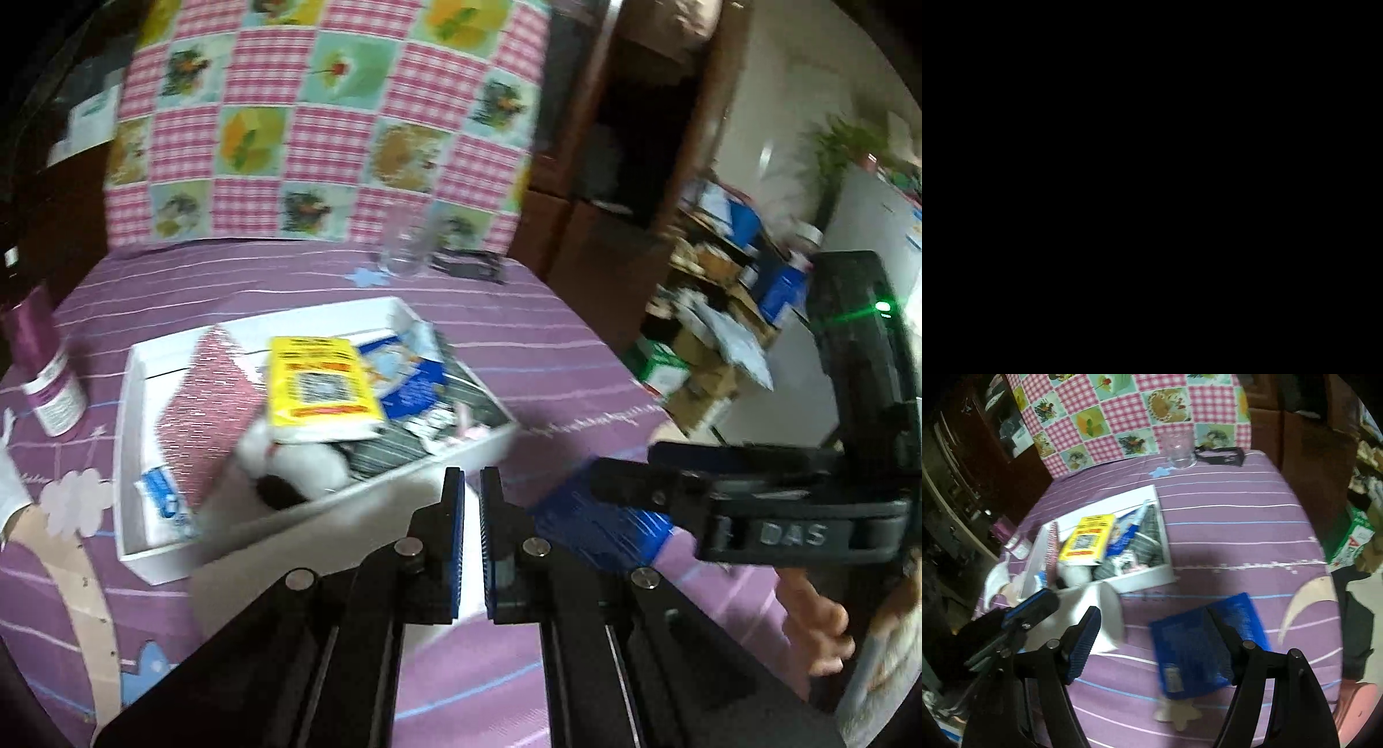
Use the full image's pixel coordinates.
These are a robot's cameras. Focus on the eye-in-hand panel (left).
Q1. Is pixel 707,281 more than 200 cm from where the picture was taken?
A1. no

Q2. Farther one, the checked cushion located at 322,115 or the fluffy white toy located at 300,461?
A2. checked cushion

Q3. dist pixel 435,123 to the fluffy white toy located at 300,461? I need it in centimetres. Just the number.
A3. 48.4

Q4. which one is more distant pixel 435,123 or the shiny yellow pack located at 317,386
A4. pixel 435,123

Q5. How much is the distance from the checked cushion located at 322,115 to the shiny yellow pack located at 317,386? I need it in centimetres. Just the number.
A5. 42.2

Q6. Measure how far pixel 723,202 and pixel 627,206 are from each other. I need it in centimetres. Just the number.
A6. 64.0

